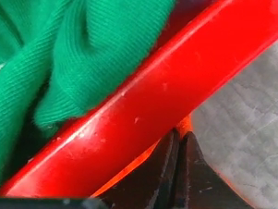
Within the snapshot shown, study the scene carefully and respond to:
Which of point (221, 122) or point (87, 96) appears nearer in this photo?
point (87, 96)

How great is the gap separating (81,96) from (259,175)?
10.7cm

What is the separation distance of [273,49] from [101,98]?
95 mm

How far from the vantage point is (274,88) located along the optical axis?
14.4 cm

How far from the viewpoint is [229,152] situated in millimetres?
151

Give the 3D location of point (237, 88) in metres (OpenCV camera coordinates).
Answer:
(0.041, -0.007, 0.146)

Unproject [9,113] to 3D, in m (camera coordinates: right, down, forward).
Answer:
(-0.026, 0.002, 0.078)

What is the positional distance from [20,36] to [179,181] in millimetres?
69

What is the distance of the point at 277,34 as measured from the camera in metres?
0.068

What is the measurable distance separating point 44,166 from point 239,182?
10.0 centimetres

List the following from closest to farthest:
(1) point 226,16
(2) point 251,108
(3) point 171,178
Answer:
(1) point 226,16 < (3) point 171,178 < (2) point 251,108

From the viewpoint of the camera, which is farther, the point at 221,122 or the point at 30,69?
the point at 221,122

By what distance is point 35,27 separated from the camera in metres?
0.111

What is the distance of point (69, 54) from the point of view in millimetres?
70

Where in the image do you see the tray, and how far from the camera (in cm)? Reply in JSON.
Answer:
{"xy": [226, 30], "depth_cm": 7.0}

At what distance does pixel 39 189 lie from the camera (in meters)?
0.079

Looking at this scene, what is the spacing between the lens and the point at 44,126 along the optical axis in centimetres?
8.2

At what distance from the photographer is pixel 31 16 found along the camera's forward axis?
0.113 metres
